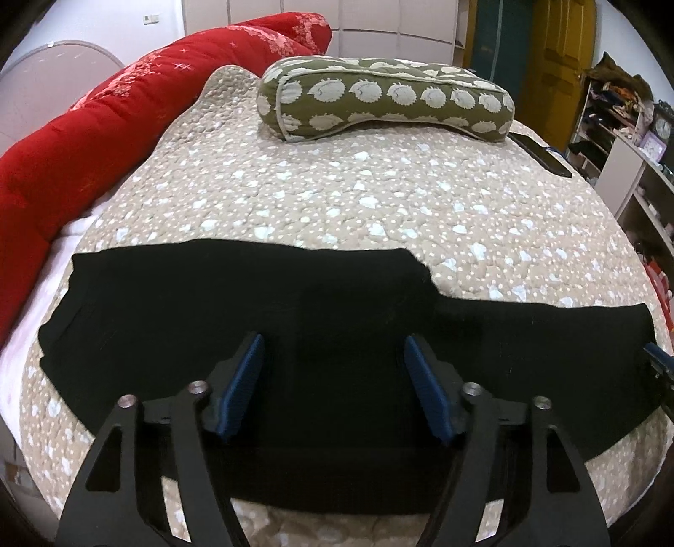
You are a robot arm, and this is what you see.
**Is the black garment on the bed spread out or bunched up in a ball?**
It is spread out.

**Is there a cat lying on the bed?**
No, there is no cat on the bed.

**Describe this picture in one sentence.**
A black garment is spread out on a bed with a beige patterned cover, with a green patterned pillow and a red bundle of bedding behind it and dark gripper fingers with blue pads in the foreground.

**Need depth of the point at (x=381, y=426) from the camera. Measure in centimetres.**
~12.2 centimetres

**Depth estimate for the beige quilted bedspread near (x=337, y=194), please. Measure in centimetres.**
~23.3 centimetres

**what is distance of the point at (x=549, y=264) to the camera
Measure in centimetres.**
~17.9 centimetres

**What's the 3D distance the point at (x=549, y=264) to the point at (x=202, y=118)? Measure in centimetres.**
~54.8 centimetres

